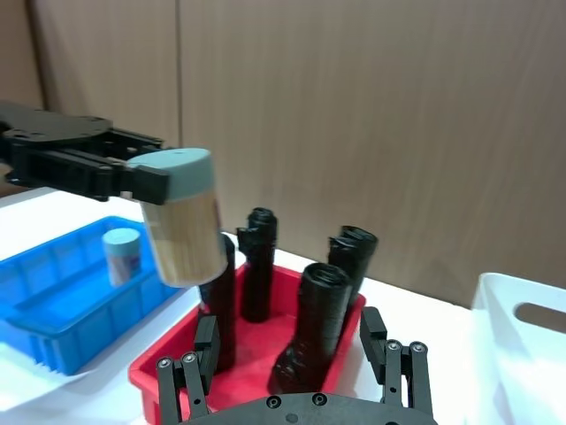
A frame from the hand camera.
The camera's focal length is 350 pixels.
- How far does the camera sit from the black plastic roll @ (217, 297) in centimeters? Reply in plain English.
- From the look of it, the black plastic roll @ (217, 297) is 36.0 centimetres from the camera.
